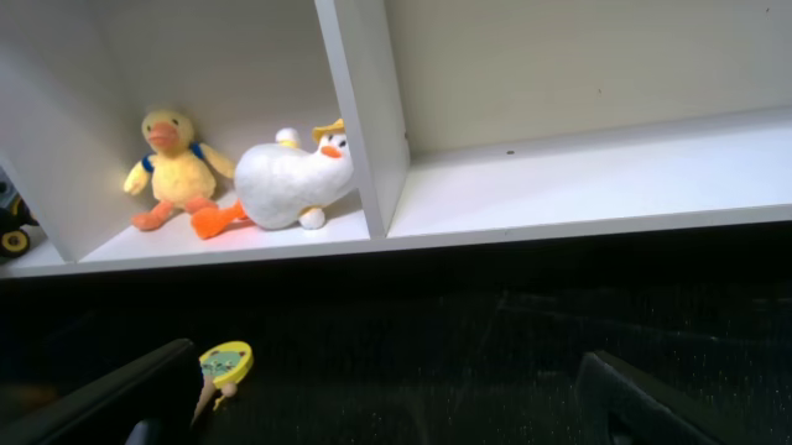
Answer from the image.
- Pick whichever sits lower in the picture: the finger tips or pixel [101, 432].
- Pixel [101, 432] is lower in the picture.
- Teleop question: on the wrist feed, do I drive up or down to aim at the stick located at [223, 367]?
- Camera frame says down.
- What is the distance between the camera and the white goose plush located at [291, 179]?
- It's about 340 millimeters away.
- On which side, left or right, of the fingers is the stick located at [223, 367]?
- The answer is left.
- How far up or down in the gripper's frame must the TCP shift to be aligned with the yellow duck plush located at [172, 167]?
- Go 77 millimeters down.
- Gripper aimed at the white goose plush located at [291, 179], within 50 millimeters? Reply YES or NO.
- NO.
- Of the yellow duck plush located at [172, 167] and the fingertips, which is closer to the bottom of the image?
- The fingertips are nearer the bottom of the image than the yellow duck plush located at [172, 167].
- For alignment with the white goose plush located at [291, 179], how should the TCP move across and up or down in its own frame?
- Go 91 millimeters left and 53 millimeters down.
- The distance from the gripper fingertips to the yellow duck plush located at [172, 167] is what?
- Approximately 425 millimeters.
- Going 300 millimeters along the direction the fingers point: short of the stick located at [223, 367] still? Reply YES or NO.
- NO.
